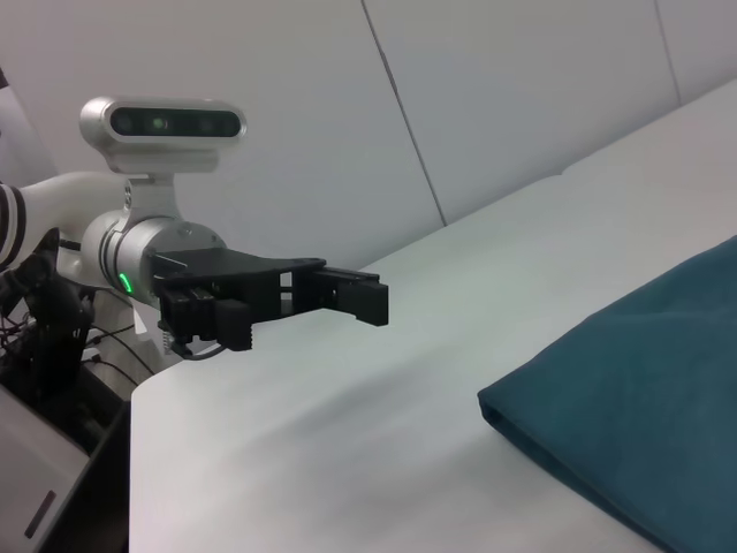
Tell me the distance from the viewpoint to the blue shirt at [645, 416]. 36.5 cm.
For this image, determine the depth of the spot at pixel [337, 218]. 89.6 cm.
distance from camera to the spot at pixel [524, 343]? 54.6 cm.
